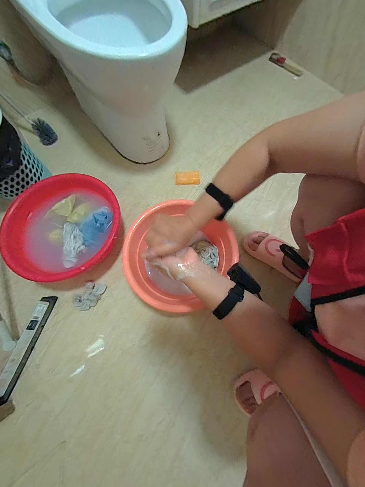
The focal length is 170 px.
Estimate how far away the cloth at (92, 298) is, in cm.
57.5
